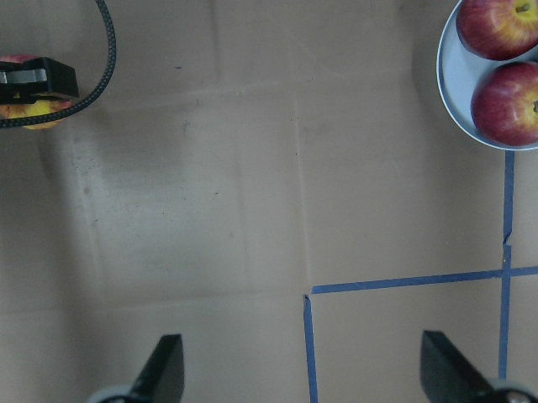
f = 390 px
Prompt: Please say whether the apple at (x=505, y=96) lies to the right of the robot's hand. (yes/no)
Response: yes

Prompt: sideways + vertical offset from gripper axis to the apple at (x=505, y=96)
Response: The gripper should go 19.9 cm to the right and 13.3 cm up.

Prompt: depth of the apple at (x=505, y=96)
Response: I'd say 35.3 cm.

